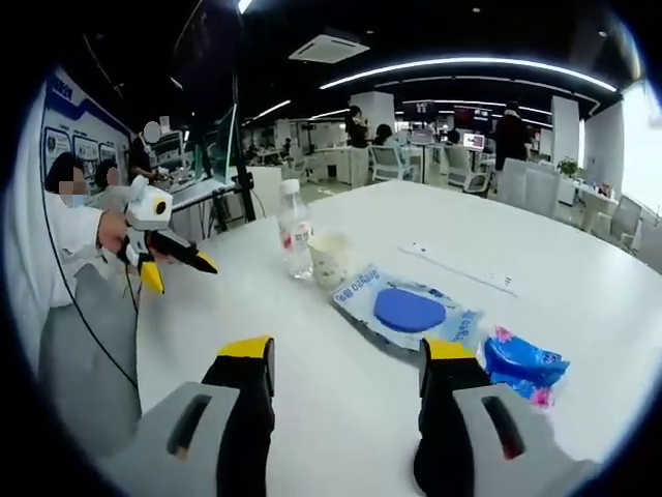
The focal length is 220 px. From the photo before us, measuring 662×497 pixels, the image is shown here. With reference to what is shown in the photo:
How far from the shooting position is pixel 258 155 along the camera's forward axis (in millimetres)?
4712

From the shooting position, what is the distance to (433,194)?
0.863m

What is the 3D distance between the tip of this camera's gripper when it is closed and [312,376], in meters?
0.145

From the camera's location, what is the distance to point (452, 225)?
56.5 centimetres

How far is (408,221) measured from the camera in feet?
1.990

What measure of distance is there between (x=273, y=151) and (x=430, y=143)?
3.590m

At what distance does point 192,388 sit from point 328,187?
171.11 inches

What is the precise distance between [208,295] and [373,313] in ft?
1.021

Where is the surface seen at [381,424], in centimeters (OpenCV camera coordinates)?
(3.9, 18.2, 15.9)

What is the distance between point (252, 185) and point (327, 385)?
28.84 inches

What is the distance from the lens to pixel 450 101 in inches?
163.52

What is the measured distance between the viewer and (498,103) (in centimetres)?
349.9

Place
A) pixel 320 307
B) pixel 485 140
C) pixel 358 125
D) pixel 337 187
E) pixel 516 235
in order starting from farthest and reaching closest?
pixel 337 187
pixel 358 125
pixel 485 140
pixel 516 235
pixel 320 307

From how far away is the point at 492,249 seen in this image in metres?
0.432

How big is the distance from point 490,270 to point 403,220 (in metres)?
0.304

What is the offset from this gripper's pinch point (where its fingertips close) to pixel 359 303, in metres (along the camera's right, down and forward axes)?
(0.015, 0.038, 0.190)

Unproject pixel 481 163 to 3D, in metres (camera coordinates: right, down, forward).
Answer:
(1.934, -1.091, 2.447)

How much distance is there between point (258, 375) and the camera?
0.217 feet

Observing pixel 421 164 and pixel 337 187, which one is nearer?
pixel 421 164

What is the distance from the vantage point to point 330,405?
7.25 inches

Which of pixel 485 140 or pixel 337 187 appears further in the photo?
pixel 337 187

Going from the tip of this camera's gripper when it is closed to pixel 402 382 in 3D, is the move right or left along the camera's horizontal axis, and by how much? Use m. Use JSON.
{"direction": "right", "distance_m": 0.057}

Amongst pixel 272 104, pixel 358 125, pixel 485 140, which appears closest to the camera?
pixel 485 140

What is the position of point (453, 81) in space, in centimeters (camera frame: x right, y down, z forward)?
(277.4, -399.6, 381.1)

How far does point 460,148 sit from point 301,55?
2.718 metres

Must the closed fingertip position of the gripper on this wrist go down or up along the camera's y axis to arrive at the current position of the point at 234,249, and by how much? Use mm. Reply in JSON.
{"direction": "up", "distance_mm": 36}

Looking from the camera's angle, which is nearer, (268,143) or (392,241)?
(392,241)
